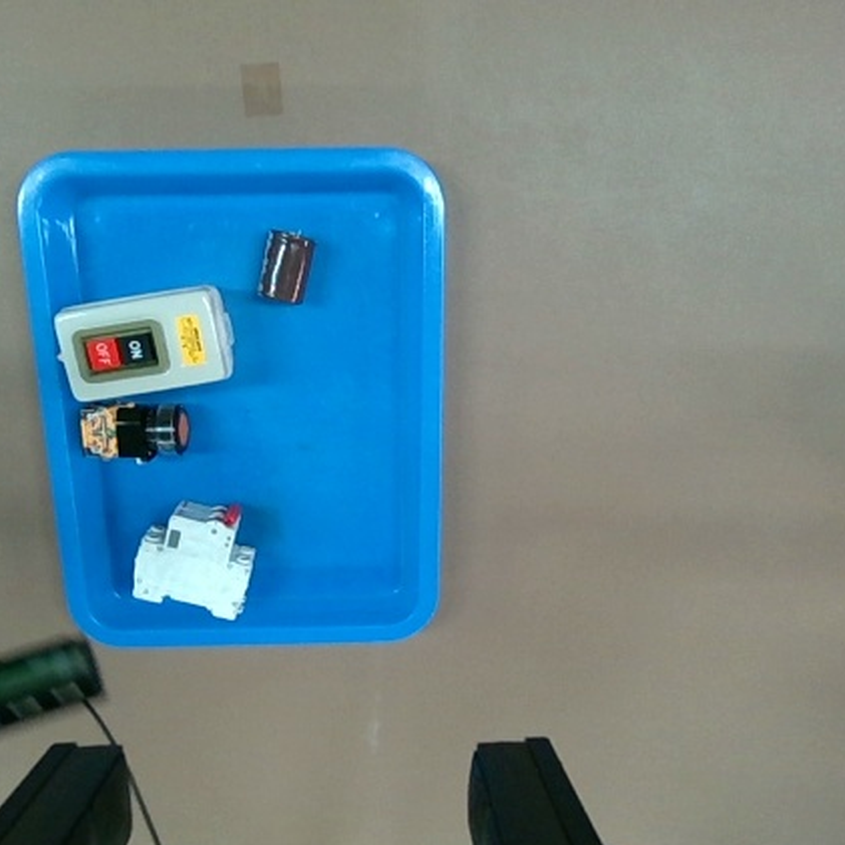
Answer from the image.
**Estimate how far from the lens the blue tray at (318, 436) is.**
Close to 21.6 inches.

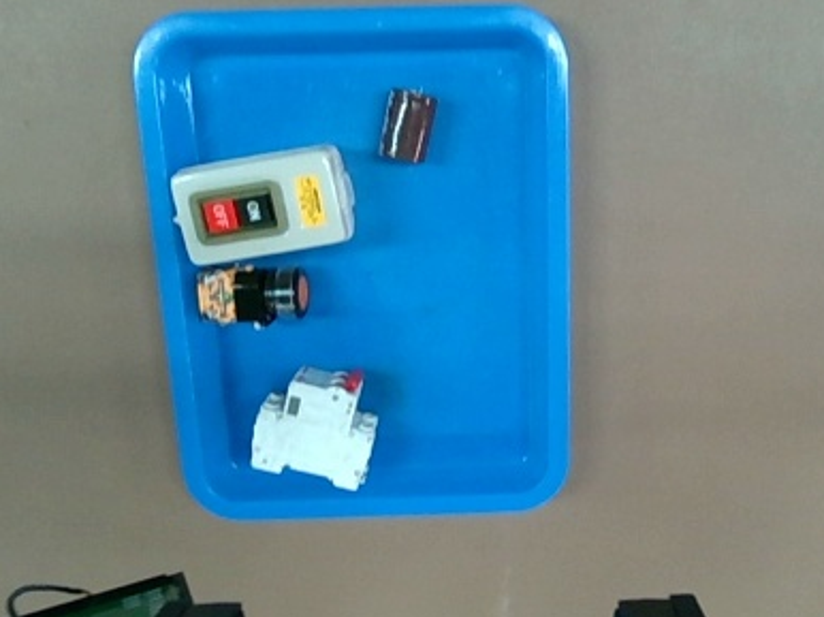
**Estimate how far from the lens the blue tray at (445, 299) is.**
Close to 22.3 inches.

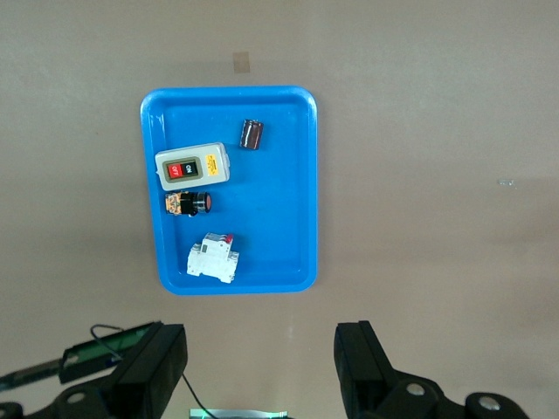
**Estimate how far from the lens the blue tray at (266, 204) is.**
Close to 22.3 inches.

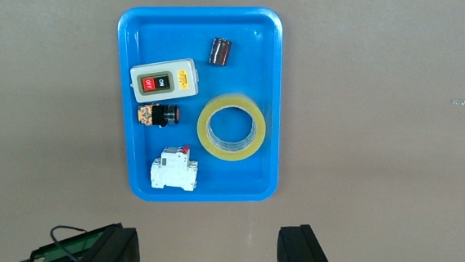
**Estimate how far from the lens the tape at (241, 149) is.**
Close to 21.1 inches.

